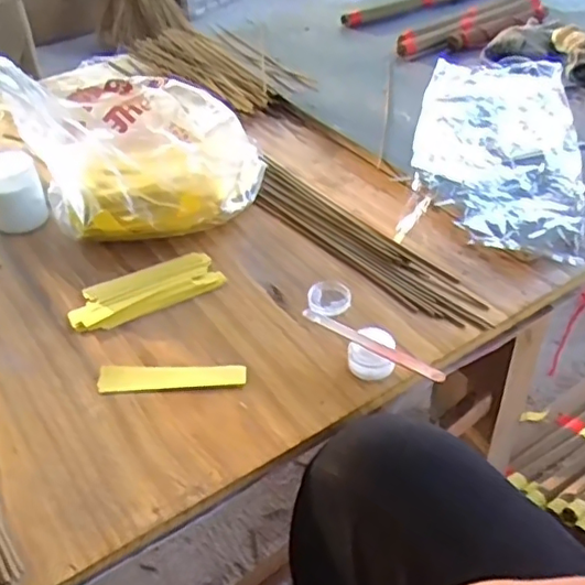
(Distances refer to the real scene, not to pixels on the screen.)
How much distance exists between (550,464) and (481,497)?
0.50 metres

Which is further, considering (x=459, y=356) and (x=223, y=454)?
(x=459, y=356)

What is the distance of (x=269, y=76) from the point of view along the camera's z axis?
0.89 metres

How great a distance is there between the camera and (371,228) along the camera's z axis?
0.64 metres

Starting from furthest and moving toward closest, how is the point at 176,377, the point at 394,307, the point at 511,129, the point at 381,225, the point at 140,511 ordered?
the point at 511,129, the point at 381,225, the point at 394,307, the point at 176,377, the point at 140,511

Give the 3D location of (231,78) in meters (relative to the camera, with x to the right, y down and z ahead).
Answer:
(-0.085, -0.300, 0.897)

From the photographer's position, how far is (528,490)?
81.9 centimetres

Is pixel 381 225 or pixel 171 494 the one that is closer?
pixel 171 494

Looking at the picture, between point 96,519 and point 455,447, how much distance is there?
0.796ft

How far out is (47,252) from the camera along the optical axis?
64.0cm

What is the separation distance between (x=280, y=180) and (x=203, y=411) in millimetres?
317

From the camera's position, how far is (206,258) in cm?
61.5

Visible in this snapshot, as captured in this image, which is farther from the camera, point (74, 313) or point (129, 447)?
point (74, 313)

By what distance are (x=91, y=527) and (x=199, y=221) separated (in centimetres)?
31.0

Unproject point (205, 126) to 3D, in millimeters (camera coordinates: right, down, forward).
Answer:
(-90, -172, 659)

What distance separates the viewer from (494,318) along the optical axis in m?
0.55

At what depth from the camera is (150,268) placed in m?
0.61

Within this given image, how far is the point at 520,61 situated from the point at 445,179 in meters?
0.30

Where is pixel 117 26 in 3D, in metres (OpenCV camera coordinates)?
(-0.588, -0.891, 2.126)

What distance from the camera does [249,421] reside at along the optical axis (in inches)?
18.89

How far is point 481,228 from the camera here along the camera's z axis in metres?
0.61

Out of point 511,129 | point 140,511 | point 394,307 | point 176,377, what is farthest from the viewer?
point 511,129

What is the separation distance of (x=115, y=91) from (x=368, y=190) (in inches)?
12.17
